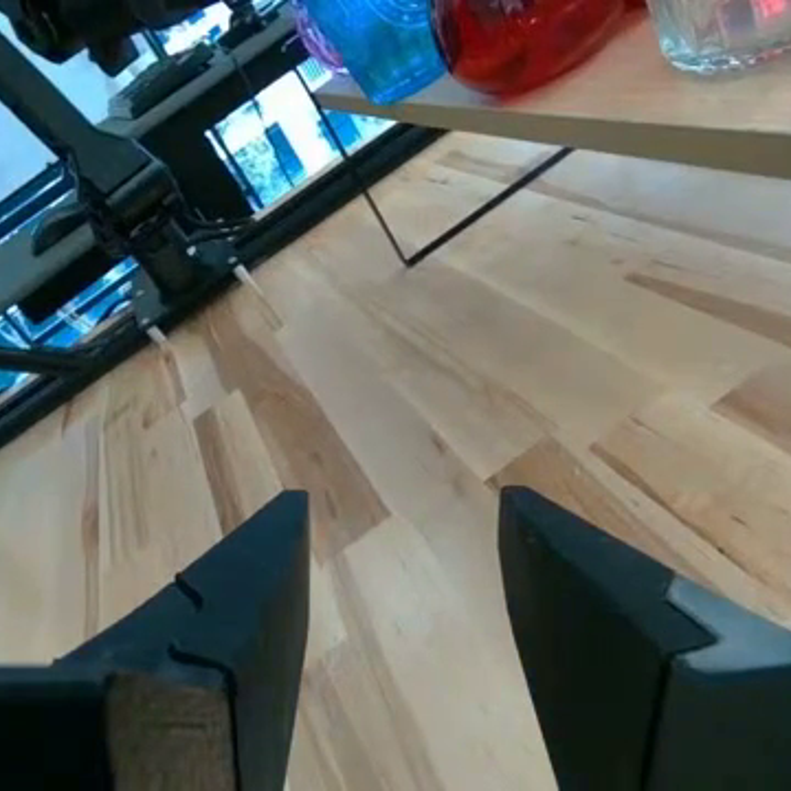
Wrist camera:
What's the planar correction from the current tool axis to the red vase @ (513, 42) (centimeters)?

Go 4.7 cm right and 8.3 cm up.

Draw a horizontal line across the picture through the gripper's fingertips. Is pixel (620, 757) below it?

Yes.

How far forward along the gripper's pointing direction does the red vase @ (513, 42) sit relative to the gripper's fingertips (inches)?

6.7 in from the fingertips.

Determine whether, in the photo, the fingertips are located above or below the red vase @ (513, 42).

In the photo, the fingertips are below the red vase @ (513, 42).

